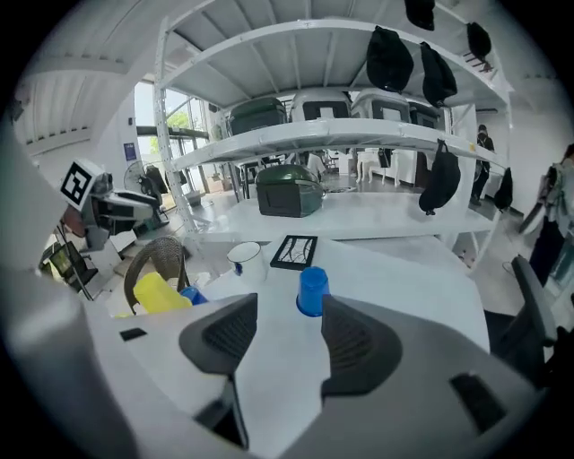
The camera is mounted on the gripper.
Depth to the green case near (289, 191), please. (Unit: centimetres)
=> 59.0 centimetres
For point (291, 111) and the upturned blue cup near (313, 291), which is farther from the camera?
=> point (291, 111)
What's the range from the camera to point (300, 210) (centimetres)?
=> 61.6 centimetres
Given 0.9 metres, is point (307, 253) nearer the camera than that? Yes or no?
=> yes
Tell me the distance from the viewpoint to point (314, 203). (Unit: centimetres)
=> 64.6 centimetres
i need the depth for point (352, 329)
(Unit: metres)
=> 0.061 metres
